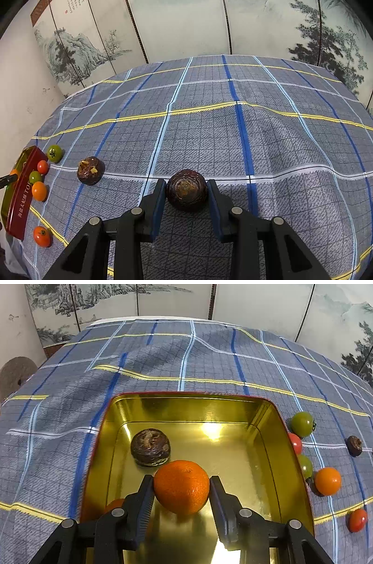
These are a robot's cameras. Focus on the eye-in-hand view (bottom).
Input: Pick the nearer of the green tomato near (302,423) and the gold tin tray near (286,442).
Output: gold tin tray
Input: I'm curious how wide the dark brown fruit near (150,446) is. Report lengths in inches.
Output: 1.5
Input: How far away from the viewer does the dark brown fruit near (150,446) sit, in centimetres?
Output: 15.6
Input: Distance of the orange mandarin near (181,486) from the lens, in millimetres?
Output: 100
